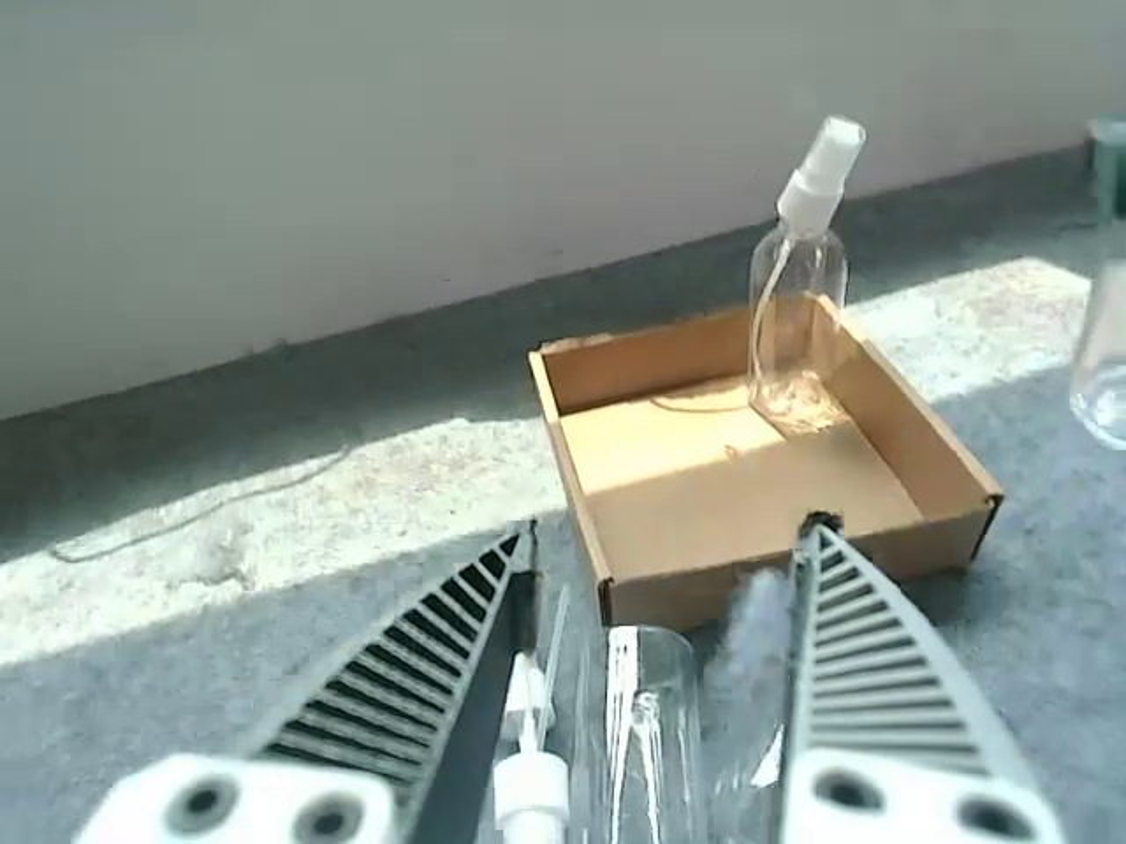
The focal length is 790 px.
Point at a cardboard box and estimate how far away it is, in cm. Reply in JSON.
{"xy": [690, 493], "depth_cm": 35.8}
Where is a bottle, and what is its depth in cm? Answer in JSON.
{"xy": [799, 264], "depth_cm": 34.3}
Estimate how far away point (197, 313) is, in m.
0.462
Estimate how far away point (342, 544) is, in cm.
36.2
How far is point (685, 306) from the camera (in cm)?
47.2
